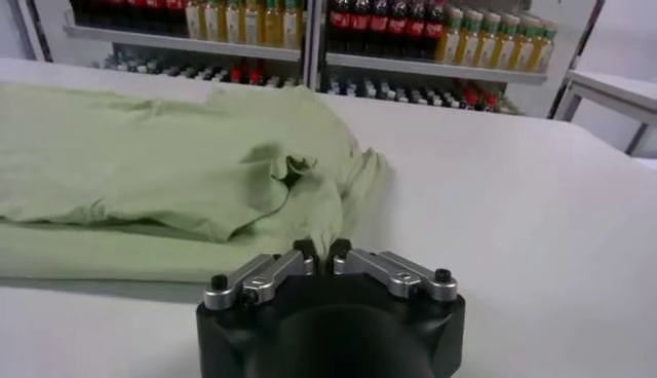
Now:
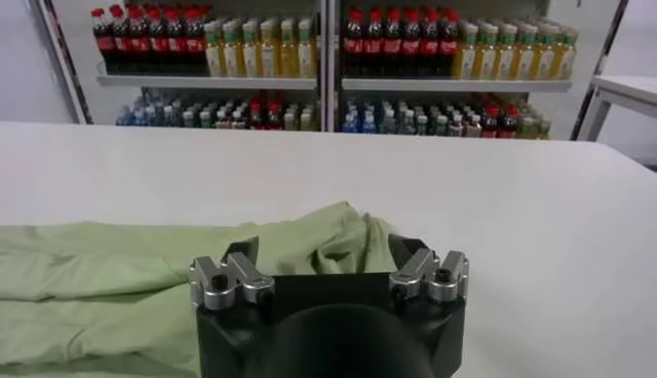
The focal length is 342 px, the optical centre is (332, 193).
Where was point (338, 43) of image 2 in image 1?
[324, 18]
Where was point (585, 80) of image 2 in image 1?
[559, 76]
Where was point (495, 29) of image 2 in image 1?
[480, 16]
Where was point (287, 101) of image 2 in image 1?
[269, 73]
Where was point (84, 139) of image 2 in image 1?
[49, 76]
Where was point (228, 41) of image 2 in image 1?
[210, 2]
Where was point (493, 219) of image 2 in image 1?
[469, 176]
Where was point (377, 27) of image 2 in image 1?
[364, 2]
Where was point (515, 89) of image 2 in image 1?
[494, 78]
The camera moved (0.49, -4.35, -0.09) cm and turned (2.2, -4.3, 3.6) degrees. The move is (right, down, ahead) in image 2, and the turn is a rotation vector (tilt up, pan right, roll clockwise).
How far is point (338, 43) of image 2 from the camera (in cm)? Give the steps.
In image 1: (324, 18)
Lens distortion: small
Corrected for the turn = (324, 18) rotated by (-2.2, 4.3, -3.6) degrees = (339, 34)
Shift in y = 34 − 43 = -9 px, too small to triangulate
Depth by eye ≈ 119.4 cm
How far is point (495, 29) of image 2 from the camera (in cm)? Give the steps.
In image 1: (480, 16)
Lens distortion: small
Corrected for the turn = (480, 16) rotated by (-2.2, 4.3, -3.6) degrees = (497, 17)
Shift in y = 17 − 29 = -12 px
Pixels from centre = 17 − 193 = -176 px
Depth = (focal length × move down − pixels from centre × move ahead) ÷ shift = (342 × (-4.35) − (-176) × (-0.09)) ÷ (-12) = (-1487.7 − 15.84) ÷ (-12) = -1503.54 ÷ (-12) = 125.3 cm
